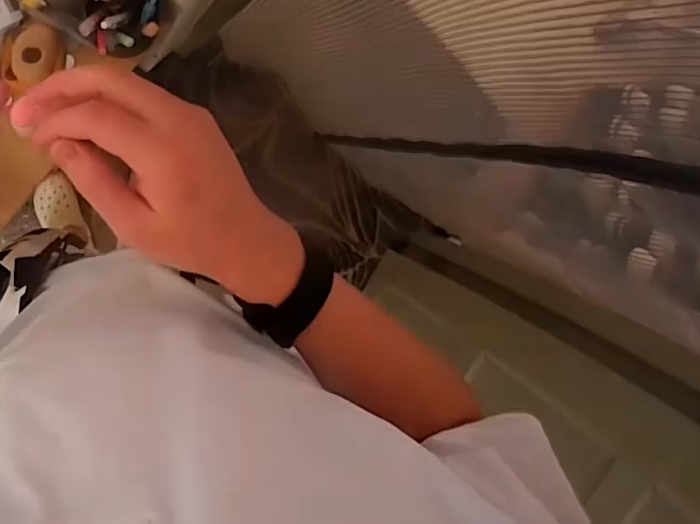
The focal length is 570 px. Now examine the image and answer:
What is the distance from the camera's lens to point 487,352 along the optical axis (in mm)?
1075

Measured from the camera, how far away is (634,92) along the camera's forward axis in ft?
4.987

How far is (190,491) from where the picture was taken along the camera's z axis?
21.8cm

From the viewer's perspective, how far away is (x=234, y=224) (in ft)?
0.983

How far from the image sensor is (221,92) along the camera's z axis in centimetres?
135.6

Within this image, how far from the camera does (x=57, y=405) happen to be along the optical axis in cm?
25.4

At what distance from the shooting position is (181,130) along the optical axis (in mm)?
269

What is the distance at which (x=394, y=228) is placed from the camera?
156.0 centimetres

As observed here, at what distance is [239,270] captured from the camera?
0.311 meters
